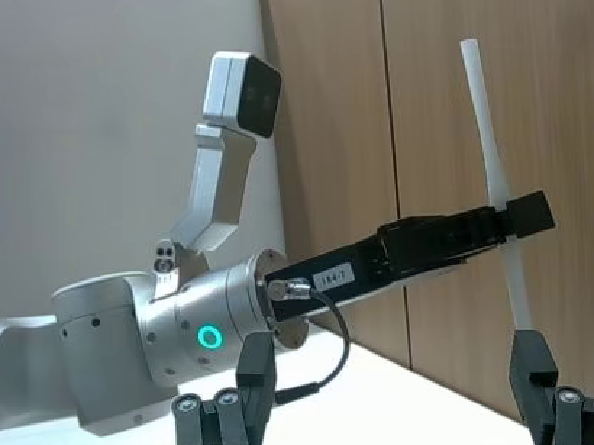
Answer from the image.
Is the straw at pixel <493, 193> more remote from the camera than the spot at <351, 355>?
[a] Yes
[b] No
b
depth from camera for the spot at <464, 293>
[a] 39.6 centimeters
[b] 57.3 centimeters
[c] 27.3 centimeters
b
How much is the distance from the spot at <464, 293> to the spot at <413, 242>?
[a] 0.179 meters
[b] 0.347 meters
b
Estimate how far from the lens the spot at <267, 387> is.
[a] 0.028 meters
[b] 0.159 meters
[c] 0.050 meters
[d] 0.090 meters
b
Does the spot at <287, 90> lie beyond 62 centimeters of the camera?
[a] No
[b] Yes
b
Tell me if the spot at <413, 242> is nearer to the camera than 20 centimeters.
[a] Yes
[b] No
b
